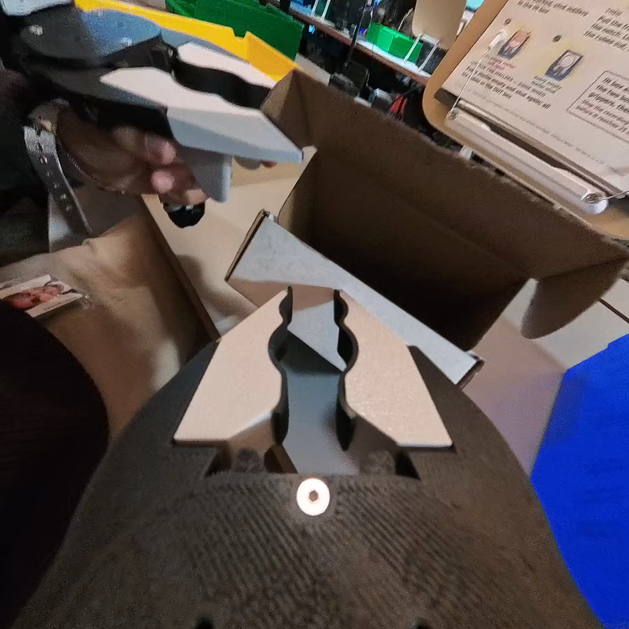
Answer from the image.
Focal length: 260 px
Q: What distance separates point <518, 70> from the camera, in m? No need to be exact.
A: Approximately 0.31 m.
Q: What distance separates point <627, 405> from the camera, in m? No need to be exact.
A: Approximately 0.19 m.
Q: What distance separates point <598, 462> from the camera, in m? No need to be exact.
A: Approximately 0.17 m.
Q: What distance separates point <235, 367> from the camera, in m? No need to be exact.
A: Approximately 0.08 m.
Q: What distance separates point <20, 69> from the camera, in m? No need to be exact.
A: Approximately 0.15 m.
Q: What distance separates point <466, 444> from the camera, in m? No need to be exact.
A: Approximately 0.06 m.
